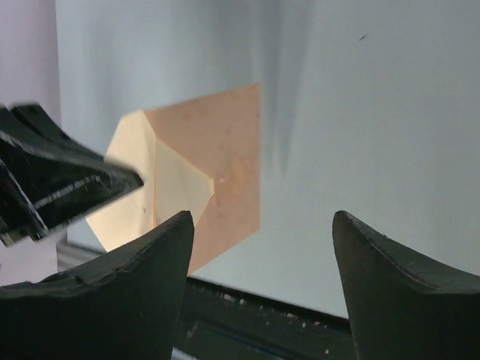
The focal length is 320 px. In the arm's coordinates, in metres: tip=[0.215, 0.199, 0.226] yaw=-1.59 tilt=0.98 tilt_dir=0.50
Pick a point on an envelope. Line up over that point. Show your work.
Envelope: pixel (188, 142)
Going straight down, the gripper lands at: (391, 184)
Gap right in the image ≈ -0.094 m
Gap up in the image ≈ 0.039 m
Image right, in the arm's axes = (cos(yaw), sin(yaw)) = (cos(-1.59), sin(-1.59)) = (-0.019, -1.000)
Image up, in the arm's axes = (-sin(yaw), cos(yaw)) = (1.000, -0.019)
Move = gap right × image right + gap up × image up = -0.094 × (-0.019, -1.000) + 0.039 × (1.000, -0.019) = (0.041, 0.093) m
Target = tip + move = (0.215, 0.199) + (0.041, 0.093) = (0.256, 0.292) m
Distance to move = √(0.041² + 0.093²) = 0.102 m
Lined up to begin with (within 0.02 m)? 0.102 ≥ 0.02, so no
